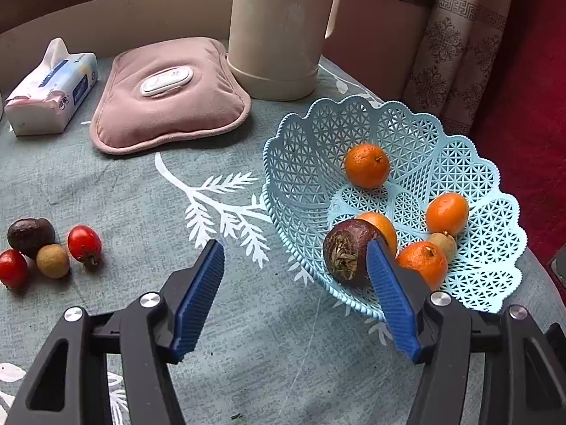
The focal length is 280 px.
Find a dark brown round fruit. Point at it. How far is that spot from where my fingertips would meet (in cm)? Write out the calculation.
Where the fingertips would meet: pixel (294, 244), depth ≈ 13.1 cm
Dark brown round fruit: pixel (345, 243), depth ≈ 15.4 cm
Forward = object depth − fingertip depth = 15.4 − 13.1 = 2.3 cm
Right of the fingertips ≈ 2.8 cm
Down from the fingertips ≈ 0.6 cm
Distance = √(forward² + right² + down²) = √(2.3² + 2.8² + 0.6²) = 3.7 cm
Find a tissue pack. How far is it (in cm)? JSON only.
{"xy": [59, 96], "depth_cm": 22.6}
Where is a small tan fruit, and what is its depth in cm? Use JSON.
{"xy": [444, 241], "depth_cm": 18.7}
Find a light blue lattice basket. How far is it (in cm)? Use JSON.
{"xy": [309, 193], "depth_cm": 22.5}
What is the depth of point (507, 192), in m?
0.793
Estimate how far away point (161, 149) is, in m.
0.239
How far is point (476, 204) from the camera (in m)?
0.221
